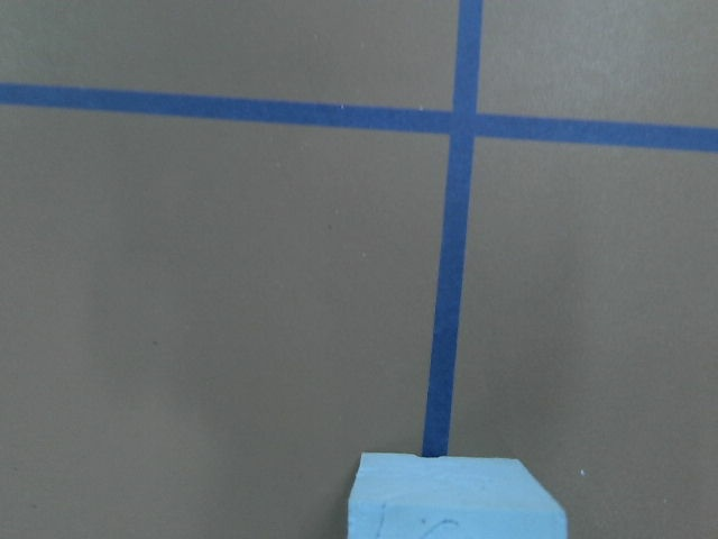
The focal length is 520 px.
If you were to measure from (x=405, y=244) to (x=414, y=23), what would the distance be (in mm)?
96

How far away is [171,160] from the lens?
0.225 m

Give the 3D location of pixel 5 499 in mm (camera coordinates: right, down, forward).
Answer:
(-149, 98, 217)

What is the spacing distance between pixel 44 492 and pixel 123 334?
74 millimetres

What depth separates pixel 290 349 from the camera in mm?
213

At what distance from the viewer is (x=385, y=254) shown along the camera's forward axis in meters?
0.214

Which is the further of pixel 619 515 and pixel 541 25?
pixel 541 25

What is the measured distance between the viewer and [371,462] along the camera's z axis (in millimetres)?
191

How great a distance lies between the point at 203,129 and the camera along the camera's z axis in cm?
22.5

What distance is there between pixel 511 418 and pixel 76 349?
18.2 centimetres

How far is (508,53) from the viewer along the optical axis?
21.8 centimetres

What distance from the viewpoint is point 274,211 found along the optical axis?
21.9cm

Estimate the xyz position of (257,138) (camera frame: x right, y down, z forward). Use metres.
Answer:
(-0.044, -0.056, 0.223)

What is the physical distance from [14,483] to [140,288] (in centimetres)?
9.8

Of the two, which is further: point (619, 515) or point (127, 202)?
point (127, 202)

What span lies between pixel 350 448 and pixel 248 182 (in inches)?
4.65

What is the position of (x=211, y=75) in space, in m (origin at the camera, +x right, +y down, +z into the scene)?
(-0.065, -0.084, 0.228)

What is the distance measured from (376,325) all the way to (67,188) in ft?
0.487

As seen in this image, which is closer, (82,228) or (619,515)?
(619,515)

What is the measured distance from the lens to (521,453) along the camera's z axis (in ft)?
0.661

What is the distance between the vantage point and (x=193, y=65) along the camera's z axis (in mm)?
229
